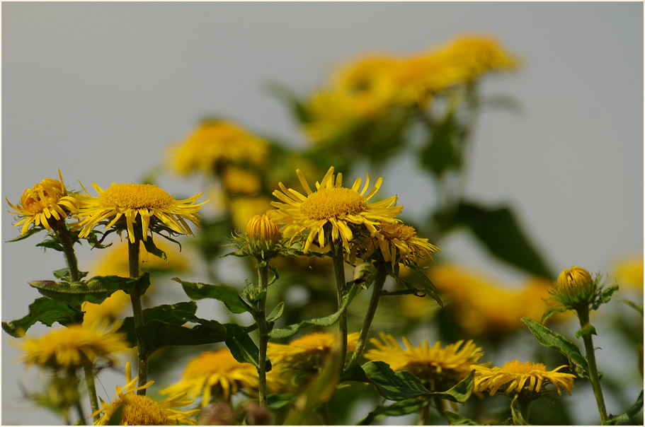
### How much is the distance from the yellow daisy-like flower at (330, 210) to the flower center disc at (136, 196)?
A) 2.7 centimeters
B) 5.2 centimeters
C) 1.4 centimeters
B

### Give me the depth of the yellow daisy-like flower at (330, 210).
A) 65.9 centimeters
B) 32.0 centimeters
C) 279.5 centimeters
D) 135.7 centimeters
B

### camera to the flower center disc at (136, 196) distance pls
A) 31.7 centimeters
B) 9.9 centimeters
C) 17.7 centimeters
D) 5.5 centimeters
A

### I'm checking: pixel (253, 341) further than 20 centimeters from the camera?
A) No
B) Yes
B

